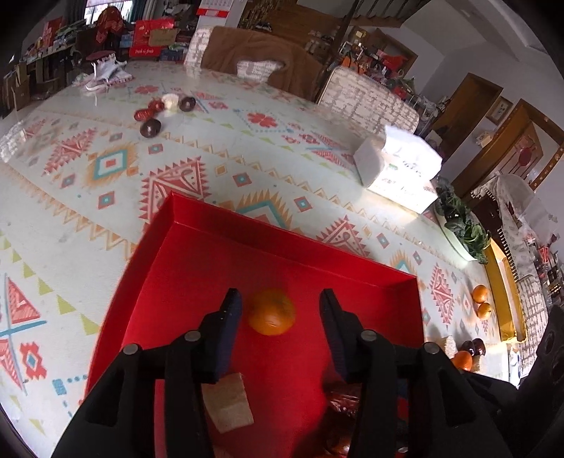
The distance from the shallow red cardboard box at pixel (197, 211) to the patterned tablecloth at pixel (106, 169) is 137 millimetres.
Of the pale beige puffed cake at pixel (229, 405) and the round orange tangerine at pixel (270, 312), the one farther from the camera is the round orange tangerine.
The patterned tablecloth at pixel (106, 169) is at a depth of 167 millimetres.
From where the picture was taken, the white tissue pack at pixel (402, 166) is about 274 millimetres away.
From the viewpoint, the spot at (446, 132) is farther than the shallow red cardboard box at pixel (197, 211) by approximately 2353 millimetres.
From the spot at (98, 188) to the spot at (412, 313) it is 328 millimetres.
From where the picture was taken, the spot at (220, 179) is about 212 millimetres away.
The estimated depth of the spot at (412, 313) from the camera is 171 millimetres.
